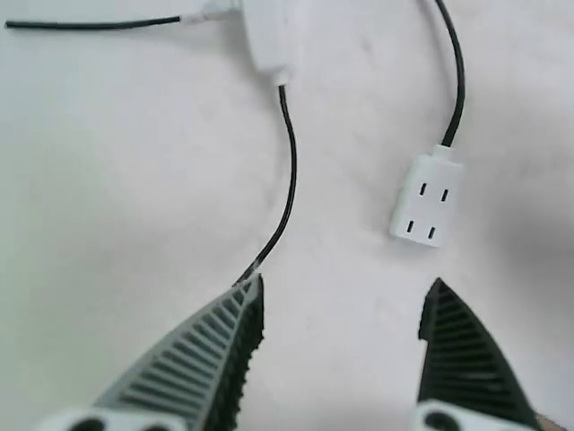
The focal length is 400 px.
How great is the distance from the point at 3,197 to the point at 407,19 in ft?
0.949

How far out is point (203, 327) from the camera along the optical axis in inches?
3.93

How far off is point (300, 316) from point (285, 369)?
0.036m

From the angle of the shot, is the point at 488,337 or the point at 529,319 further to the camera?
the point at 529,319

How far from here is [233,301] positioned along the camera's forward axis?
0.363 feet

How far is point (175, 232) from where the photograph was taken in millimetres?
264

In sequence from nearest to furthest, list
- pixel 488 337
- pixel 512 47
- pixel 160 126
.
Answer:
pixel 488 337
pixel 512 47
pixel 160 126

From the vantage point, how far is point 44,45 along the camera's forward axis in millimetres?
267

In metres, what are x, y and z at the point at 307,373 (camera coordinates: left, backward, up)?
(-0.013, -0.266, -0.104)

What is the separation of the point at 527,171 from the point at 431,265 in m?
0.077

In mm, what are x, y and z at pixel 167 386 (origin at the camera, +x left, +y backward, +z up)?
(25, -83, -35)

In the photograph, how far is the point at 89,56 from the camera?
0.866ft

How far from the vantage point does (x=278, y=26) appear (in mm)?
217

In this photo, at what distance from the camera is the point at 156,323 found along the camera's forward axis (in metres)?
0.275

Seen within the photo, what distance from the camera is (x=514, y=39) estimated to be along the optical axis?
224 millimetres

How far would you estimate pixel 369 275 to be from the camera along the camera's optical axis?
0.854 ft

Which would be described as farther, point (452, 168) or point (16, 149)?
point (16, 149)

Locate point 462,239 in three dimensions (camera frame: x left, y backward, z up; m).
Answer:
(-0.107, -0.248, -0.015)

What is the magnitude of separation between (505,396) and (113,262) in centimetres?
25.0

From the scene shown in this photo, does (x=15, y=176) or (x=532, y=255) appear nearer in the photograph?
(x=532, y=255)

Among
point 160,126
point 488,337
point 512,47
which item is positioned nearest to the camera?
point 488,337

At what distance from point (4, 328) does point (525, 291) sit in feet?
1.174

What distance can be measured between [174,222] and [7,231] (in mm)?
124
